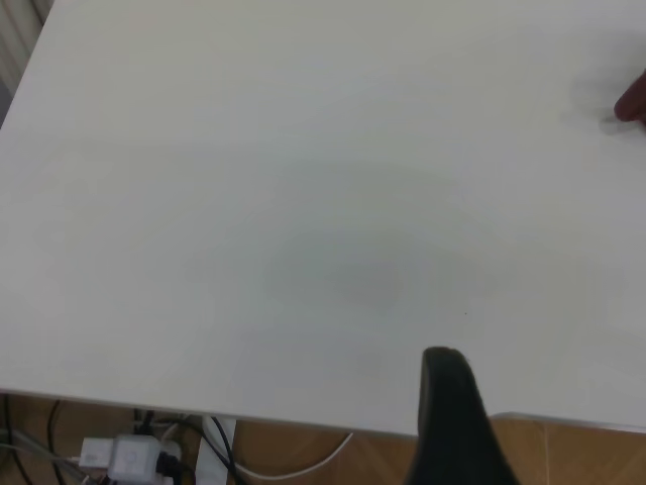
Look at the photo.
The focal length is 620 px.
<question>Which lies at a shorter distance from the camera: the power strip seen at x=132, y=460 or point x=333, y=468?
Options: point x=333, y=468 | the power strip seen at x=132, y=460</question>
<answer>the power strip seen at x=132, y=460</answer>
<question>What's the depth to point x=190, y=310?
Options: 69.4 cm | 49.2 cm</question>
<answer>49.2 cm</answer>
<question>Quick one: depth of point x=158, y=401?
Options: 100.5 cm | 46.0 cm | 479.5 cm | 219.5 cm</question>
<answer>46.0 cm</answer>
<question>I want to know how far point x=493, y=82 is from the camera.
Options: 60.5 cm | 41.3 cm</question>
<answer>60.5 cm</answer>
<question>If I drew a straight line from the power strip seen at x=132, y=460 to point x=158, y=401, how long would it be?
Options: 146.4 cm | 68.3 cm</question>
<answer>68.3 cm</answer>
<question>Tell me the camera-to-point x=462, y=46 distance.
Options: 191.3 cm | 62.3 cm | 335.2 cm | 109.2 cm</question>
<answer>62.3 cm</answer>
